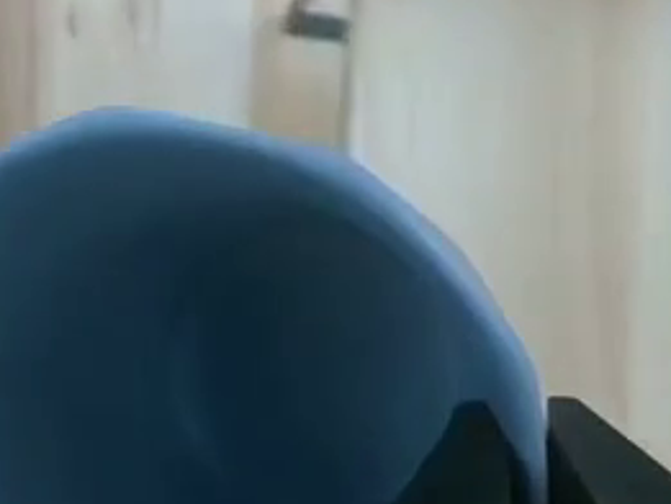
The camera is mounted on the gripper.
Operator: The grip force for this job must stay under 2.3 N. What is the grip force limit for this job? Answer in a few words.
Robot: Under 2.3 N
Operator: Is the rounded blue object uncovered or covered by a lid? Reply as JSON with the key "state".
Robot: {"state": "uncovered"}
Operator: please estimate depth for the blue mug @ (155, 379)
[millimetres] Roughly is fine. Return JSON.
Robot: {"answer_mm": 153}
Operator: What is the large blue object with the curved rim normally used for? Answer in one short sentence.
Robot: It is normally used for holding a drink.
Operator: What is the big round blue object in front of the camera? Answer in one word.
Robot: Cup
Operator: Give the depth of the spot @ (631, 183) relative to the camera. [millimetres] Roughly is fine. Return JSON.
Robot: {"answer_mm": 286}
